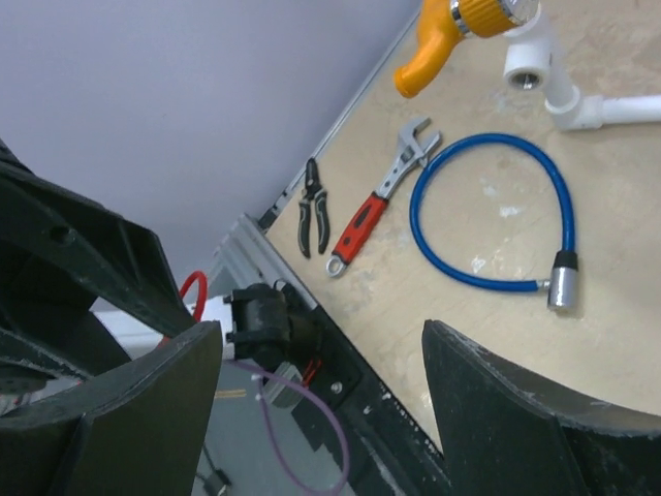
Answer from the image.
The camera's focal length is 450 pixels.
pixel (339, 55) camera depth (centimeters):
74
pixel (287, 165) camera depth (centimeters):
80
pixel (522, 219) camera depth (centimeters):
50
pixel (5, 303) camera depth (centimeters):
21
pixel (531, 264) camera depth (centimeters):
48
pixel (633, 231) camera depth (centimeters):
43
